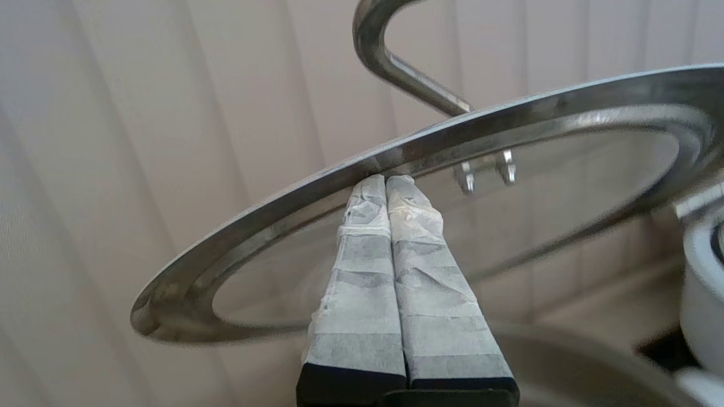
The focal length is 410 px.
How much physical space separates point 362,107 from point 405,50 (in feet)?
0.200

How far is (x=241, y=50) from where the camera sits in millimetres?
316

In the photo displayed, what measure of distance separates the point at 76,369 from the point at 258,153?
10.26 inches

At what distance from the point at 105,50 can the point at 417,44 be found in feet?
0.804

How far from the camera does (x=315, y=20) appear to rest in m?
0.326

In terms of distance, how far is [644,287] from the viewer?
516 mm

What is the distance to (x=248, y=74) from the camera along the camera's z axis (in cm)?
32.4

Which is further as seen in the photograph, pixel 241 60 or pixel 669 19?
pixel 669 19

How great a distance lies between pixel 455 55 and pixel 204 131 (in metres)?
0.230

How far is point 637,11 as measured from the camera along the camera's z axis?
41.7cm

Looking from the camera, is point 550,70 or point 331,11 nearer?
point 331,11

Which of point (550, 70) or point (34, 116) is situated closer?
point (34, 116)

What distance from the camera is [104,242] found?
0.331 metres

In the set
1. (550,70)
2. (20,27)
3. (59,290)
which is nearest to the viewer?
(20,27)

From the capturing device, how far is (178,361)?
1.280ft

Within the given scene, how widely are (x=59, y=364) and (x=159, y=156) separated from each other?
21.6cm

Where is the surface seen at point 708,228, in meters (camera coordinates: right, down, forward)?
(0.371, 0.027, 0.440)

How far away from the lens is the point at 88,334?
0.352 meters

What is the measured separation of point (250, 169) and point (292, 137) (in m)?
0.046

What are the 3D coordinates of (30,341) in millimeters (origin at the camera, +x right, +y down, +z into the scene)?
(-287, 119, 337)

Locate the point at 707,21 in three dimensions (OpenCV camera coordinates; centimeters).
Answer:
(37.1, -19.6, 45.0)

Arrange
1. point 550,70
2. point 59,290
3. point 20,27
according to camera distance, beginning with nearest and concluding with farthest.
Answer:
point 20,27 < point 59,290 < point 550,70

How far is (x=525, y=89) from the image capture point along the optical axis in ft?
1.334
